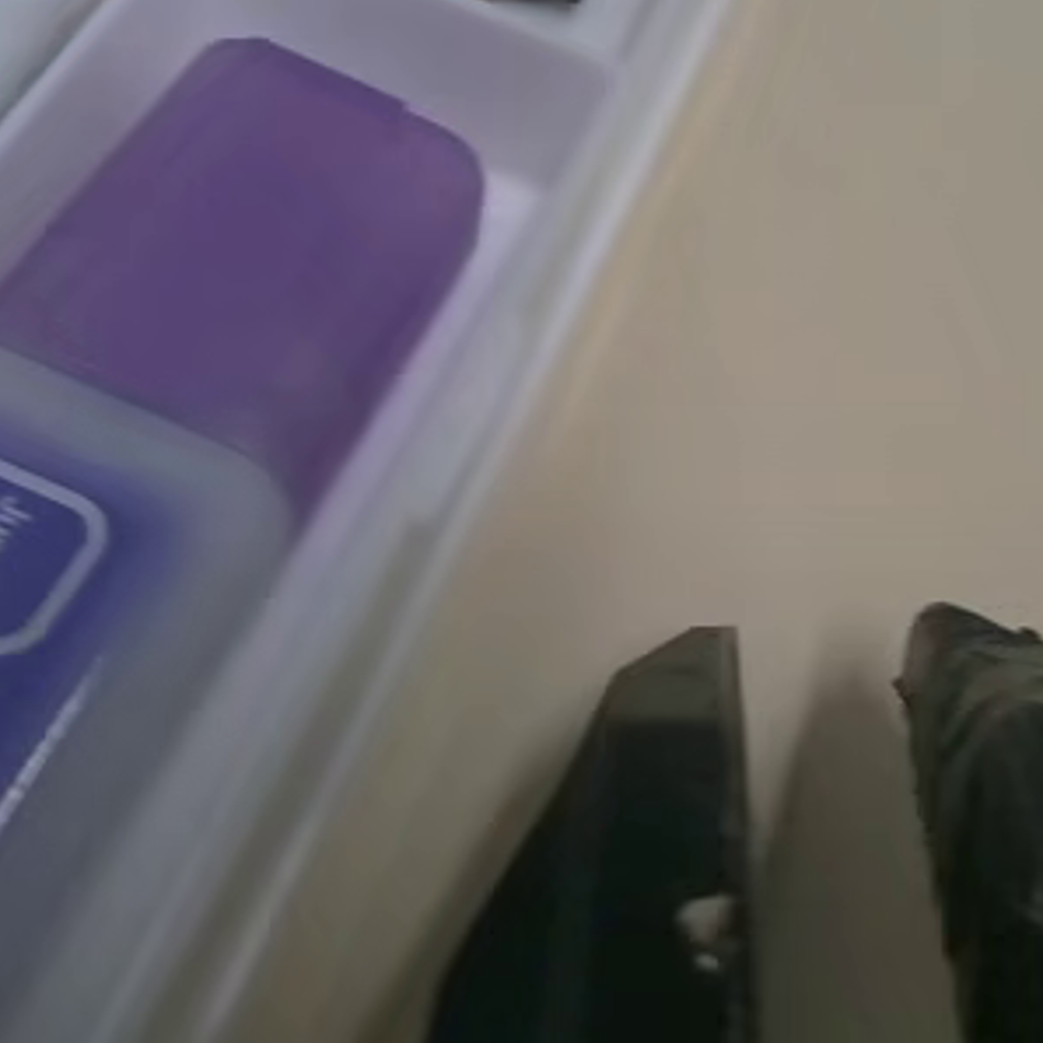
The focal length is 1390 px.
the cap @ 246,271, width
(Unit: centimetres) 2.6
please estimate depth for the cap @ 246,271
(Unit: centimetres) 9.8
